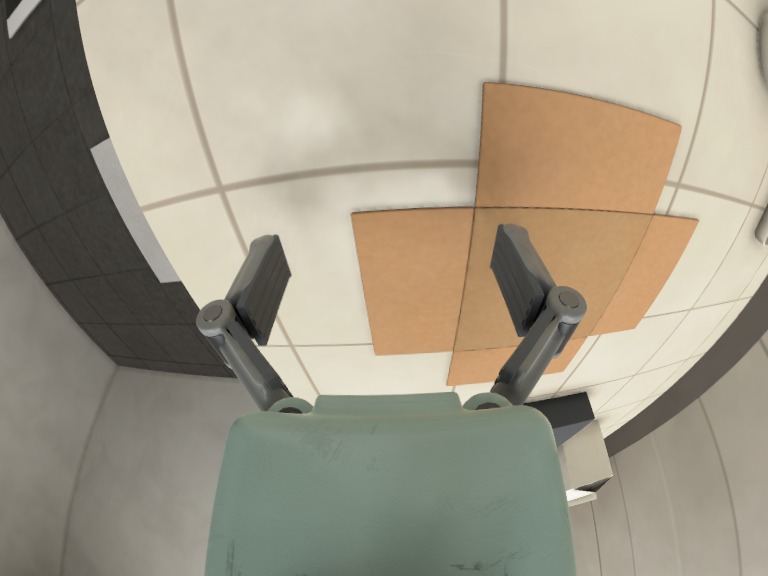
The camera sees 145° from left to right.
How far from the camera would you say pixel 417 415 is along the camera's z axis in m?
0.057

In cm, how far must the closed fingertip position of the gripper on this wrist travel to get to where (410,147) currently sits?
5.1

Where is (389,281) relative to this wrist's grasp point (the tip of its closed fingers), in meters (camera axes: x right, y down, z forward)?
(0.001, 0.014, 0.060)

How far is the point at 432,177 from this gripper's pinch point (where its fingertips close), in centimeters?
4.7

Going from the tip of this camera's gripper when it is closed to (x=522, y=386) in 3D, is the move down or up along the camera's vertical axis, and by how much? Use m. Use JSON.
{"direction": "down", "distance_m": 0.046}

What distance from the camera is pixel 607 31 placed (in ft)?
0.263

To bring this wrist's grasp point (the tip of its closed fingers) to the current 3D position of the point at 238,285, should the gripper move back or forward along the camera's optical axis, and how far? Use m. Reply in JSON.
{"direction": "back", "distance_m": 0.031}

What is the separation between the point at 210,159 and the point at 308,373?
21.8cm

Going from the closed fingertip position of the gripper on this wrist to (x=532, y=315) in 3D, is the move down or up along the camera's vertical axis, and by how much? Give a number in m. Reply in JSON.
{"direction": "down", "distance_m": 0.028}

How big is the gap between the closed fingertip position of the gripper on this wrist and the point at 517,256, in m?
0.056

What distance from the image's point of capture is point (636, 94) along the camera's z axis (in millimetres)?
100

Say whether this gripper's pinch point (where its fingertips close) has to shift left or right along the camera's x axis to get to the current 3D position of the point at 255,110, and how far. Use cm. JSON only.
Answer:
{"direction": "left", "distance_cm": 6.4}

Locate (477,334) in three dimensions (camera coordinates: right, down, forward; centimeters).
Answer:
(7.6, 3.8, 23.7)

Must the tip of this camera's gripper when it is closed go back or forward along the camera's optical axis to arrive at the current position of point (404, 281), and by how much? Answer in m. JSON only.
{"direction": "forward", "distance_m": 0.060}

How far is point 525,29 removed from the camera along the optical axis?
0.294ft

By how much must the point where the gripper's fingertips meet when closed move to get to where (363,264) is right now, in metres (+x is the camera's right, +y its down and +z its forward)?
(-0.015, 0.004, 0.050)

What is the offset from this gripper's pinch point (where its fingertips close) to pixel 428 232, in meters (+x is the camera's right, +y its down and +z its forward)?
(0.023, -0.013, 0.033)

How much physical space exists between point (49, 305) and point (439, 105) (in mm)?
3242

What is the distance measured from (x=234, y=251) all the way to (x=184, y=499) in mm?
2378

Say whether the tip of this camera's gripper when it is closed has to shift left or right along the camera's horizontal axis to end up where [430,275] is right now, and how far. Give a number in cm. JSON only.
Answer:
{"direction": "right", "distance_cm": 2.7}
